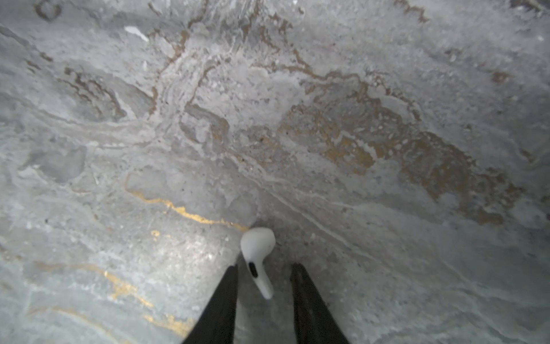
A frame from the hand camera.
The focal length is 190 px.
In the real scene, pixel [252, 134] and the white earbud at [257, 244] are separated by 51 millimetres, point to point.
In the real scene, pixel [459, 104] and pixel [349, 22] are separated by 68 millimetres, point to point.
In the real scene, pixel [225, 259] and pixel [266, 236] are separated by 25 millimetres, point to point.
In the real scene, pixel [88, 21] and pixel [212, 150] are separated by 94 millimetres, point to point.
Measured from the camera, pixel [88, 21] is 104 millimetres away.
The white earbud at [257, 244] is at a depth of 93 millimetres.
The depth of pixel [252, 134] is 99 millimetres.
